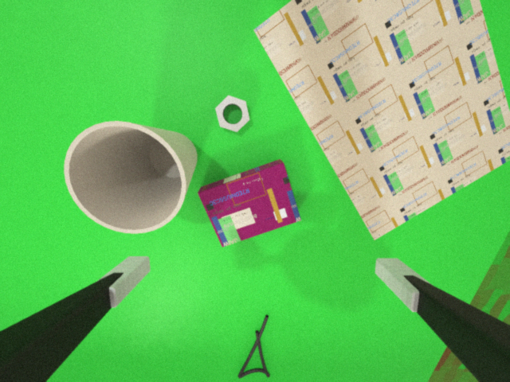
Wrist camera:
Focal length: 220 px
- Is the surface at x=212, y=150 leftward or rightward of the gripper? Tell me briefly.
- Hmm, left.
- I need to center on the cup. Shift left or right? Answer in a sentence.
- I'm going with left.
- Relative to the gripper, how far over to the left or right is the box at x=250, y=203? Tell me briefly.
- Roughly 1.2 cm to the left.
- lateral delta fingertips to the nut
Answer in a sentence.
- My estimate is 4.2 cm to the left.
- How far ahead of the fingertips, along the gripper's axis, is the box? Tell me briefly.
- 15.4 cm forward.
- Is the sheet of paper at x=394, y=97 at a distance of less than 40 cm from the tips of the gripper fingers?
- yes
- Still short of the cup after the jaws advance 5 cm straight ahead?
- yes
